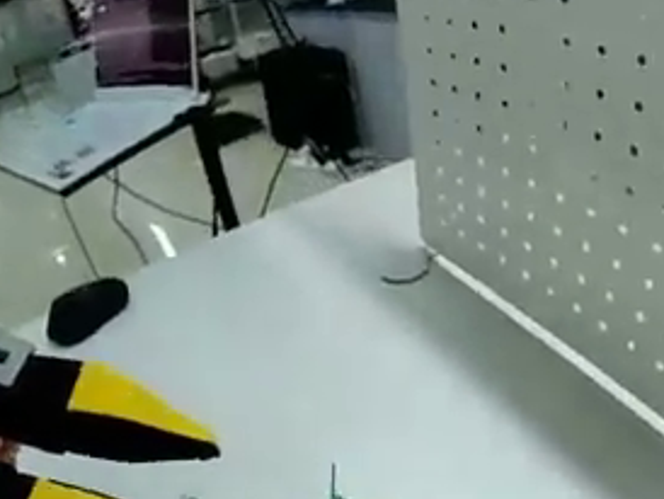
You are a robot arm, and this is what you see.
pixel (x=30, y=299) z distance from camera: 2.20 m
pixel (x=413, y=325) range from camera: 0.42 m
pixel (x=144, y=413)–pixel (x=30, y=299) distance: 2.51 m
